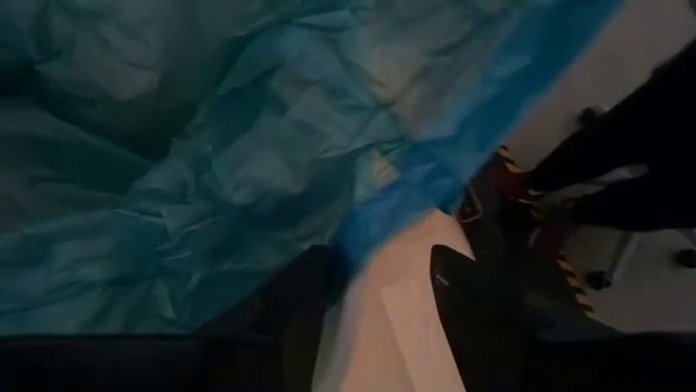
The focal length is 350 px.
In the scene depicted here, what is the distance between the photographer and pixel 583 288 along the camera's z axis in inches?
45.69

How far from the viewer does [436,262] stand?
100 mm

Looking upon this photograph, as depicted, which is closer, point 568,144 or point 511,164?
point 568,144

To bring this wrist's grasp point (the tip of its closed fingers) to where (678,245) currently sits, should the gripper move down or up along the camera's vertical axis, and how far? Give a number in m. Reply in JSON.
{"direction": "down", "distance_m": 0.144}

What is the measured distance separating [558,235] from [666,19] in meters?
1.204

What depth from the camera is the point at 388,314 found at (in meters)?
0.373

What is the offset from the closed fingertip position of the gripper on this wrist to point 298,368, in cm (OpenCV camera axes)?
(-2.1, 1.5, -3.9)

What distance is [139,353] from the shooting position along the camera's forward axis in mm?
35

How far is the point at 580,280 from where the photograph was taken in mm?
1167

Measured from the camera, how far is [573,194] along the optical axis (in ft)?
3.742

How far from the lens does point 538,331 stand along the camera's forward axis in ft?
0.191

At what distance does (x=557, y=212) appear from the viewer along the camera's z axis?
1171 mm

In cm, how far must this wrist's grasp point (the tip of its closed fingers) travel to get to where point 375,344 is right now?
28.7

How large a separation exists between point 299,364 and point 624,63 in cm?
188.8

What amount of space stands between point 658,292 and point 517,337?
5.021 ft

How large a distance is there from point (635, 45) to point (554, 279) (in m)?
1.110

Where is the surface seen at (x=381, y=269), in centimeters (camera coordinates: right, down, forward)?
(3.4, 7.6, 38.4)

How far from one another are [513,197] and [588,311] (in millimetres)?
449

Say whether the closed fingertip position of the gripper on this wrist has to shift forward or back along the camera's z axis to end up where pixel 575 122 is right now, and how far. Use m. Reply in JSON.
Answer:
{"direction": "forward", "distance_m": 1.224}

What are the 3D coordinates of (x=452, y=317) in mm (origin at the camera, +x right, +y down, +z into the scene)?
(26, 30, 90)

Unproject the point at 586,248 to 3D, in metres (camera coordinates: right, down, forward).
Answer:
(0.800, 0.168, 1.180)

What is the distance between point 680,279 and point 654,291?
0.377ft

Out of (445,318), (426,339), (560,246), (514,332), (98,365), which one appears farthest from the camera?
(560,246)

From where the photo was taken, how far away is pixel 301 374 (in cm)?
7.5

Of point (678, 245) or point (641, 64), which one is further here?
point (641, 64)

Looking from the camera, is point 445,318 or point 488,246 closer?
point 445,318

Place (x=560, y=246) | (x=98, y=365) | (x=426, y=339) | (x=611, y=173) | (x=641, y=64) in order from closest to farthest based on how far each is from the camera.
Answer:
(x=98, y=365)
(x=426, y=339)
(x=611, y=173)
(x=560, y=246)
(x=641, y=64)
